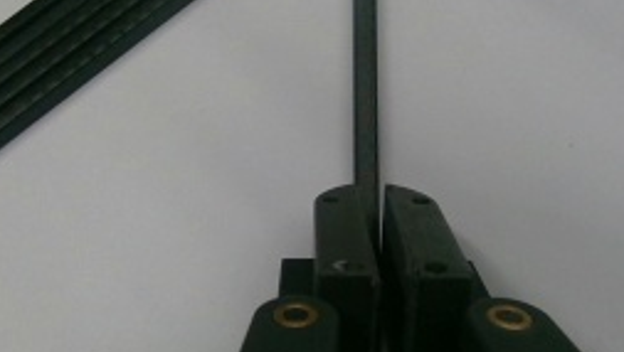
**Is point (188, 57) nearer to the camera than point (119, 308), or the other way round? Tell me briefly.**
Should be point (119, 308).

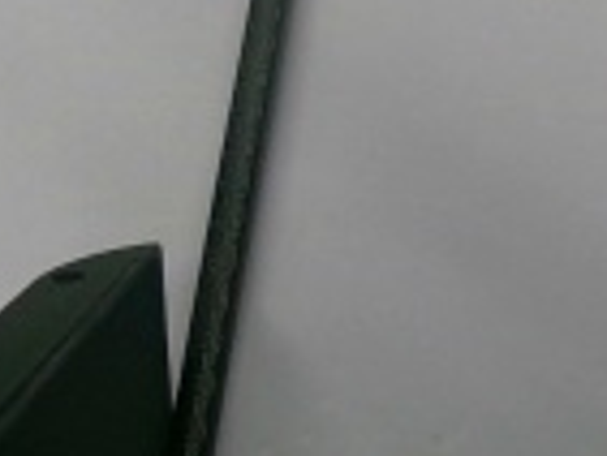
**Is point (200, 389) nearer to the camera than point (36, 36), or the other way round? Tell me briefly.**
Should be point (200, 389).

